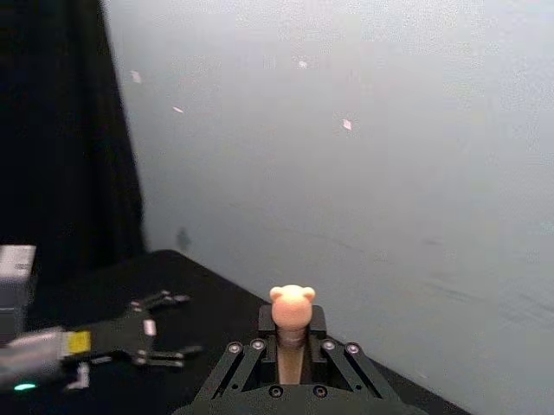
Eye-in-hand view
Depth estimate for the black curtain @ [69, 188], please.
Somewhere near 90.1 cm.
